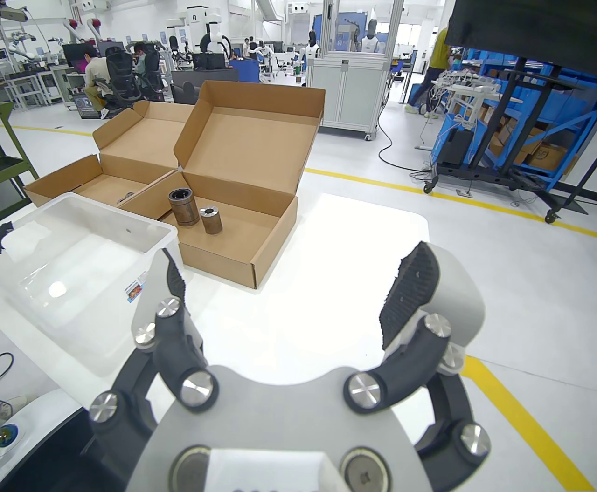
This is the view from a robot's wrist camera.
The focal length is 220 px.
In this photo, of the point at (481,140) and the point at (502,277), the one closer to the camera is the point at (502,277).
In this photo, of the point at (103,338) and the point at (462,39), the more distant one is the point at (462,39).
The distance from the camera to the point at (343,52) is 2.18 m.
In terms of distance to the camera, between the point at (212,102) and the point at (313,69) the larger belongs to the point at (313,69).
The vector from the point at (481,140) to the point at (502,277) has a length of 1.19 m.
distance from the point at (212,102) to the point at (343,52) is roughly 2.32 m
